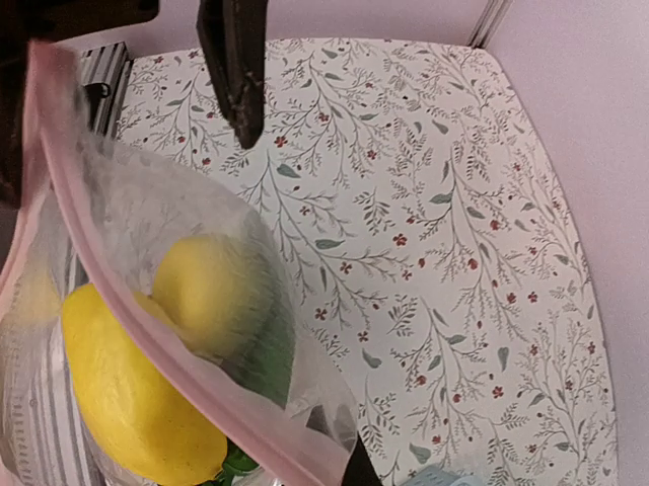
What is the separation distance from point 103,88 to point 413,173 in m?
0.522

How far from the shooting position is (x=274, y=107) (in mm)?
479

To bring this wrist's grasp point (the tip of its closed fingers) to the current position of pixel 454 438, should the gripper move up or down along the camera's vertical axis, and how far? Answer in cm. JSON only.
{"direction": "down", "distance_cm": 18.4}

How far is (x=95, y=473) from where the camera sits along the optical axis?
0.935ft

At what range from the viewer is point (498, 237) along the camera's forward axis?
0.445 meters

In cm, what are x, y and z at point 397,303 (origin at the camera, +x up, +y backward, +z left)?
(-7.3, -39.9, -8.4)

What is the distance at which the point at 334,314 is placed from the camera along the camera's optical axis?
387 millimetres

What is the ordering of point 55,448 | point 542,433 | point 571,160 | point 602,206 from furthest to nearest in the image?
1. point 571,160
2. point 602,206
3. point 542,433
4. point 55,448

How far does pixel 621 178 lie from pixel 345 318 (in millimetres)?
444

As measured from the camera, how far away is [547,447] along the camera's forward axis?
0.349m

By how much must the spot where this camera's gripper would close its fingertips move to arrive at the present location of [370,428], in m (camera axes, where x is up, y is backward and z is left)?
(-0.157, -0.253, -0.049)

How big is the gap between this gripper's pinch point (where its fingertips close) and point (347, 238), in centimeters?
33.2

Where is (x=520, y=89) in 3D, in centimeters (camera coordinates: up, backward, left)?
(29.2, -55.0, -37.5)

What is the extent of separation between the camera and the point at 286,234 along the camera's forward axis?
0.413 m

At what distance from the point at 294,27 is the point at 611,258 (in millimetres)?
668

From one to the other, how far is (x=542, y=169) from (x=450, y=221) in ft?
0.750

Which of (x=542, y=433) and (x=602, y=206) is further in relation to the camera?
(x=602, y=206)

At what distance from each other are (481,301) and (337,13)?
1.807ft

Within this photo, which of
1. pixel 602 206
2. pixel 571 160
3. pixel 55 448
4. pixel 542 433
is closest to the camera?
pixel 55 448

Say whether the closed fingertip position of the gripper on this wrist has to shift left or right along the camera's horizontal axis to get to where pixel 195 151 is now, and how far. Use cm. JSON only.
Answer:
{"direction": "left", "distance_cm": 18.0}

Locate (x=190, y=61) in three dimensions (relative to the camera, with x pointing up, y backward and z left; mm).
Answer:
(305, -500, 229)

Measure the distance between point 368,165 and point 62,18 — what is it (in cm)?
40.9

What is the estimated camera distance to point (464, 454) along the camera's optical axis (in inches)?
13.47

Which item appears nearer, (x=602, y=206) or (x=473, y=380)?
(x=473, y=380)

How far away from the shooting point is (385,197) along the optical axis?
1.460 ft

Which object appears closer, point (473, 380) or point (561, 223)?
point (473, 380)

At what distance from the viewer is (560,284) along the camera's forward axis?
43.3 cm
